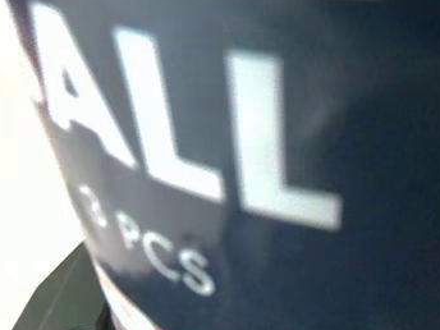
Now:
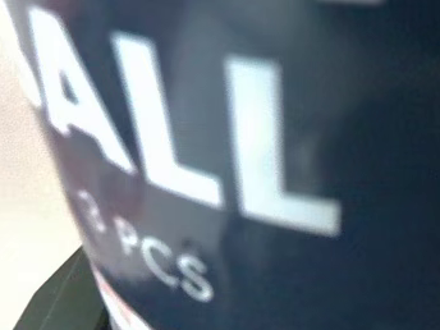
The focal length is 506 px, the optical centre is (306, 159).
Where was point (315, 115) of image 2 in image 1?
moved
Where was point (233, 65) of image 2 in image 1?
moved
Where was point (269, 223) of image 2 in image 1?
moved
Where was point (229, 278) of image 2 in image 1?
on the gripper
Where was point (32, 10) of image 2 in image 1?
on the gripper
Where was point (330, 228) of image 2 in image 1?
moved
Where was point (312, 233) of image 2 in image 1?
moved
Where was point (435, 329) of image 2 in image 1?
on the gripper
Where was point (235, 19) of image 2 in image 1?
moved
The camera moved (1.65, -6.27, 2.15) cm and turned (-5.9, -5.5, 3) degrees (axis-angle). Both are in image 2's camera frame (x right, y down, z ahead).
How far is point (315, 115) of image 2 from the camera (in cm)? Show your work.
In image 1: it moved, so can't triangulate
Depth by eye: about 4.8 cm
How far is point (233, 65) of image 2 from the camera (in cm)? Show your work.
In image 1: it moved, so can't triangulate
Depth by eye: about 4.8 cm
